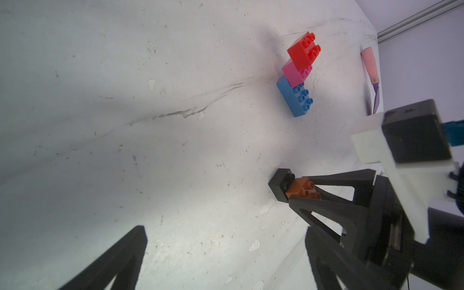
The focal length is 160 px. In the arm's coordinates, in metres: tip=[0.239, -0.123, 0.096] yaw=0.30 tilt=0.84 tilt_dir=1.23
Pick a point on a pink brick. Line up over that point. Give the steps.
Pink brick: pixel (293, 75)
Where the gripper would land: (184, 210)
Error right in the image ≈ 0.137 m
Error up in the image ≈ 0.161 m
Image right, in the arm's axes = (cos(yaw), sin(yaw)) = (cos(0.30), sin(0.30)) = (0.955, 0.296)
Image up, in the arm's axes = (-sin(yaw), cos(yaw)) = (-0.296, 0.955)
Move = error right · image right + error up · image up = 0.137 · (0.955, 0.296) + 0.161 · (-0.296, 0.955) = (0.083, 0.194) m
Goal = tip + move = (0.239, -0.123) + (0.083, 0.194) = (0.322, 0.071) m
Distance to move = √(0.083² + 0.194²) = 0.211 m
Lined up to begin with (within 0.02 m)? 0.211 ≥ 0.02, so no
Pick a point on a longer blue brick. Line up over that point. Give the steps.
Longer blue brick: pixel (296, 99)
Where the gripper would land: (184, 210)
Error right in the image ≈ 0.161 m
Error up in the image ≈ 0.139 m
Image right, in the arm's axes = (cos(yaw), sin(yaw)) = (cos(0.30), sin(0.30)) = (0.955, 0.296)
Image up, in the arm's axes = (-sin(yaw), cos(yaw)) = (-0.296, 0.955)
Move = error right · image right + error up · image up = 0.161 · (0.955, 0.296) + 0.139 · (-0.296, 0.955) = (0.113, 0.180) m
Goal = tip + move = (0.239, -0.123) + (0.113, 0.180) = (0.352, 0.057) m
Distance to move = √(0.113² + 0.180²) = 0.213 m
Lined up to begin with (within 0.02 m)? 0.213 ≥ 0.02, so no
